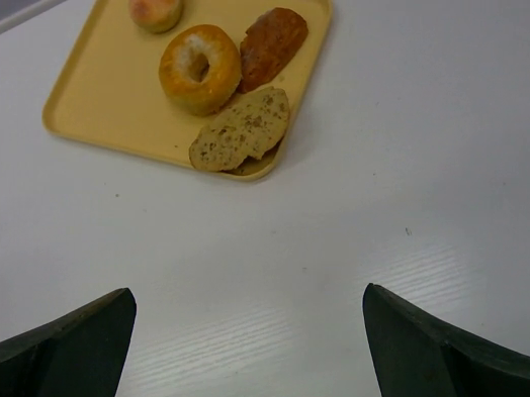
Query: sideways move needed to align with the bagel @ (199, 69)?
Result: Left by 2 inches.
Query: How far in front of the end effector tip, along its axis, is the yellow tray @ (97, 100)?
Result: 14 inches.
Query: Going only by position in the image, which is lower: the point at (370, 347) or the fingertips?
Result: The point at (370, 347).
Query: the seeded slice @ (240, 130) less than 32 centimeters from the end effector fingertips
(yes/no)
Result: Yes.
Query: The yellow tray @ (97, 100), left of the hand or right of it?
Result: Left.
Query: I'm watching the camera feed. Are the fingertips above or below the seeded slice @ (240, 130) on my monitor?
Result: Below.
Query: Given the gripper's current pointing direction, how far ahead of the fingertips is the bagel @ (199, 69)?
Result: 12 inches.
